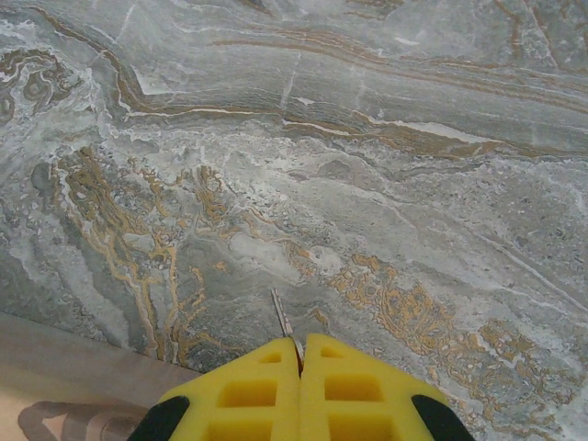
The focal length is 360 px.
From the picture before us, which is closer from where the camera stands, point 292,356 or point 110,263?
point 292,356

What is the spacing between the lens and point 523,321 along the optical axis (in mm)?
170

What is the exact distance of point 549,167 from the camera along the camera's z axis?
188mm

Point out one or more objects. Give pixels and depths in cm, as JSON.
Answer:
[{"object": "marbled table", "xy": [367, 138], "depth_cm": 19.3}]

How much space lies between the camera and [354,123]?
195 millimetres

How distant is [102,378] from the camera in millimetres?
156

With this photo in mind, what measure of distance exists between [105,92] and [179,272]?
0.11 meters

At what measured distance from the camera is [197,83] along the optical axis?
201 mm

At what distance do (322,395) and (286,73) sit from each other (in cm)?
17.9

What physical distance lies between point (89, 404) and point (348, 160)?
0.16 m

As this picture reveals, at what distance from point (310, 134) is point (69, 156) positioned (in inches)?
5.12

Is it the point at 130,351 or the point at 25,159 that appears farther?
the point at 25,159

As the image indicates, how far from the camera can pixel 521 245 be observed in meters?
0.18

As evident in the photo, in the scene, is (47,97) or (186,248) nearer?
(186,248)

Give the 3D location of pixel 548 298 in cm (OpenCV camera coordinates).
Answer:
(12.2, 3.8, 17.2)

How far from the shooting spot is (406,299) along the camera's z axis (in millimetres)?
173

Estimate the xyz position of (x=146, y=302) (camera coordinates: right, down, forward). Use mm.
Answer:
(-72, 40, 173)

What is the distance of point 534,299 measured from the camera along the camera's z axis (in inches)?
6.79
